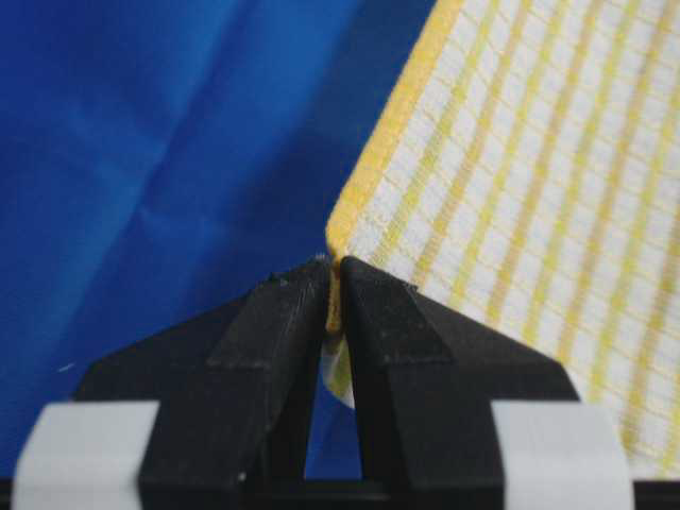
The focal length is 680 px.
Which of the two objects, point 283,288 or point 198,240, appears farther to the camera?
point 198,240

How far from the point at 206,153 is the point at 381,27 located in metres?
0.082

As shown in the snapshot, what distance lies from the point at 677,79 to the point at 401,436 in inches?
8.58

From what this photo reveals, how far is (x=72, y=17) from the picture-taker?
25.6 cm

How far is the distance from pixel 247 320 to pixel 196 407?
32 mm

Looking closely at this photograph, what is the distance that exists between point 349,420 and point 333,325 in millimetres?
80

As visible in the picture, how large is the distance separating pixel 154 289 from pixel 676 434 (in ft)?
0.559

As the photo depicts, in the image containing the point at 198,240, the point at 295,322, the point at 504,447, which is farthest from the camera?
the point at 198,240

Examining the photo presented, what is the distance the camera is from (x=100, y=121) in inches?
9.60

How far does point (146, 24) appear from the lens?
25.5 centimetres

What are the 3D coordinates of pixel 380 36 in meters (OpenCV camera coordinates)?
(0.020, -0.080, 0.252)

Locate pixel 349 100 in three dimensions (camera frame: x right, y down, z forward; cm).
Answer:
(0.8, -5.4, 24.4)

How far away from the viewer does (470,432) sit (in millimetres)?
72

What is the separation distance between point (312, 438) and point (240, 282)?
5.5 centimetres

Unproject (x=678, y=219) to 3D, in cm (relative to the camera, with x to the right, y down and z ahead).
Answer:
(11.9, -1.1, 22.8)

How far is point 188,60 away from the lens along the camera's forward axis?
0.251m

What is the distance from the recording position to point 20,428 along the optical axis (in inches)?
8.33

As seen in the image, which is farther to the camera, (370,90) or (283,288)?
(370,90)

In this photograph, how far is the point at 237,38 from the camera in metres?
0.253

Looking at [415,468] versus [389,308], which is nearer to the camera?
[415,468]

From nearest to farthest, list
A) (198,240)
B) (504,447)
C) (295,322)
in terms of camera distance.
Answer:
1. (504,447)
2. (295,322)
3. (198,240)

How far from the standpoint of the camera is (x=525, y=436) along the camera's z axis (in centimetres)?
7.0

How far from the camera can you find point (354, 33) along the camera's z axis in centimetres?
25.3
